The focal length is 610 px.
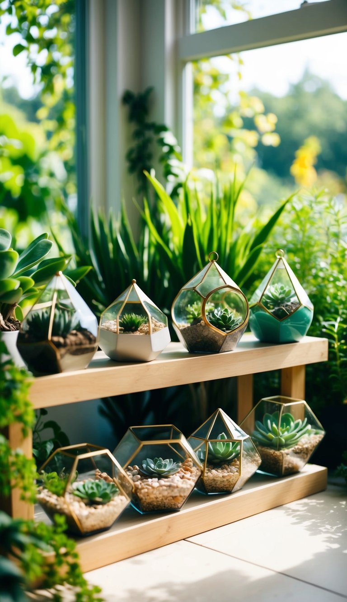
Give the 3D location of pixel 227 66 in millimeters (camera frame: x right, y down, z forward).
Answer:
(228, -992, 2566)

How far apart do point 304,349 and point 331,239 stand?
474mm

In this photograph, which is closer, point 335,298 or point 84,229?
point 335,298

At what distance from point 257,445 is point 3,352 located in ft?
2.98

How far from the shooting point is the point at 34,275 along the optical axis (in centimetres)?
146

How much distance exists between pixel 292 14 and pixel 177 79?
593 millimetres

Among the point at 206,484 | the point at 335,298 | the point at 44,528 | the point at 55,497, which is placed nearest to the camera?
the point at 44,528

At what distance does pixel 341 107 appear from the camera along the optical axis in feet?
7.25

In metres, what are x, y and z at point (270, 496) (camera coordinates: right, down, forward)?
(0.27, 0.55, 1.70)

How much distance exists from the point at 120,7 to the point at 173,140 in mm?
592

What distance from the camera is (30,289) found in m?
1.48

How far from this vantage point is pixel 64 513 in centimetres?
130

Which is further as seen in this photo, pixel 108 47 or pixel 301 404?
pixel 108 47

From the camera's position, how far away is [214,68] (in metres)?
2.60

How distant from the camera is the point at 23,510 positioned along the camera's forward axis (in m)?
1.25

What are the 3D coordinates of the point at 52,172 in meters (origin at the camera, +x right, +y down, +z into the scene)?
(-0.51, -0.54, 2.55)

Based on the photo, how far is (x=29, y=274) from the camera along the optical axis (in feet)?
4.89

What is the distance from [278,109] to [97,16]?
852mm

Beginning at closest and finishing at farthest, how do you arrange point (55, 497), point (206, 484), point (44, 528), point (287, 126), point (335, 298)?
1. point (44, 528)
2. point (55, 497)
3. point (206, 484)
4. point (335, 298)
5. point (287, 126)

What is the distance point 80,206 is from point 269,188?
81cm

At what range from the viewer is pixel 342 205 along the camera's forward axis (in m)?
2.04

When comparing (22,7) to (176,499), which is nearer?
(176,499)

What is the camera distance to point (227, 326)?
5.17ft
